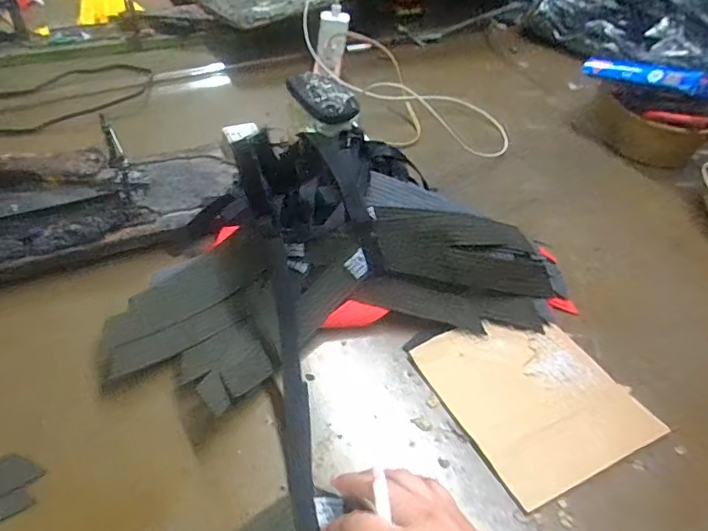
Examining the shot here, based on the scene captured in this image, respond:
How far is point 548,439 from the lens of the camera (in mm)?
437

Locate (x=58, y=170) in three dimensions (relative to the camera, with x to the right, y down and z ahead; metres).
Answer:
(-0.316, -0.103, 0.485)

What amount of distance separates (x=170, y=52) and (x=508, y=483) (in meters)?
0.889

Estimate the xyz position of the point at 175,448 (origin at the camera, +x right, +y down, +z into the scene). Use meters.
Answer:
(-0.145, 0.149, 0.375)

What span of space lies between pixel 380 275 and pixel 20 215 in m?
0.381

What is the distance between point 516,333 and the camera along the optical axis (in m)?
0.511

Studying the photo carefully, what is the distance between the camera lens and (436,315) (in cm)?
49.8

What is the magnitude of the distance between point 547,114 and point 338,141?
682 millimetres

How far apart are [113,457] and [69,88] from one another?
62.4cm

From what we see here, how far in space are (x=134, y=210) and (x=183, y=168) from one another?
0.116 m

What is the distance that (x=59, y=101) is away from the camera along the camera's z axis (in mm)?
693

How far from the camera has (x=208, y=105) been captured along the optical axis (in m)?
0.789

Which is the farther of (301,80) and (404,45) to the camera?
(404,45)

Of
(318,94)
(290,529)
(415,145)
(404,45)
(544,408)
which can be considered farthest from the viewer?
(404,45)

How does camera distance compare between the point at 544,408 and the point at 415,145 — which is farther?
the point at 415,145

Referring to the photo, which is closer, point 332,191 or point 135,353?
point 135,353

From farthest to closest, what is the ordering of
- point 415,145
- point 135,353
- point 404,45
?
point 404,45, point 415,145, point 135,353

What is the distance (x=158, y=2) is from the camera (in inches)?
46.61

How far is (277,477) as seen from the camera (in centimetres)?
37.2

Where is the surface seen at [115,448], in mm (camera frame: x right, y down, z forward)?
(-193, 148, 366)

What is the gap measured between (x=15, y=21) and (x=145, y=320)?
0.756 meters

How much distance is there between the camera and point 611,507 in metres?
0.406

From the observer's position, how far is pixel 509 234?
53.7 cm
